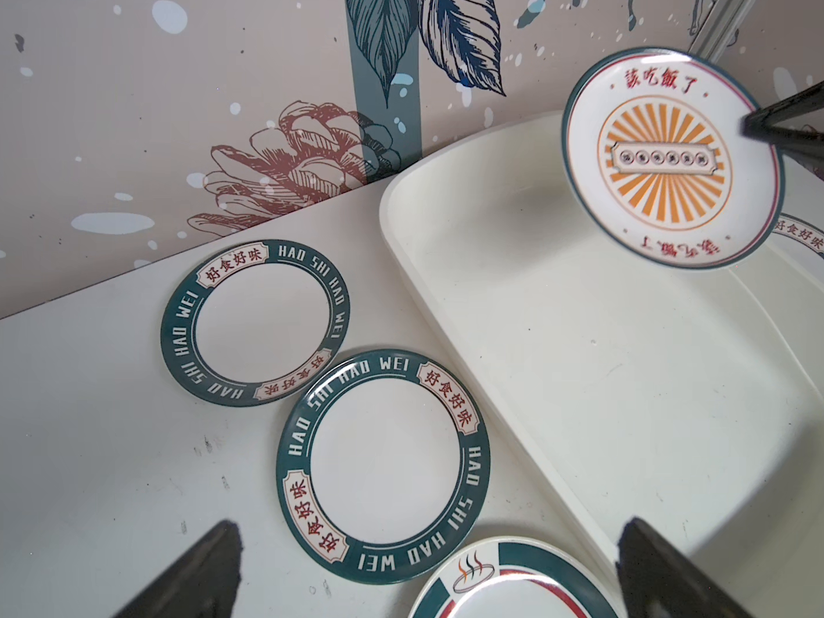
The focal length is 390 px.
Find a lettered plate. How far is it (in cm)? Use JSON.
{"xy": [681, 186], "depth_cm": 31.0}
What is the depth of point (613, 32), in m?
0.586
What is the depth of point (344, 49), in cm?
40.5
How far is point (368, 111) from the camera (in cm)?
46.6
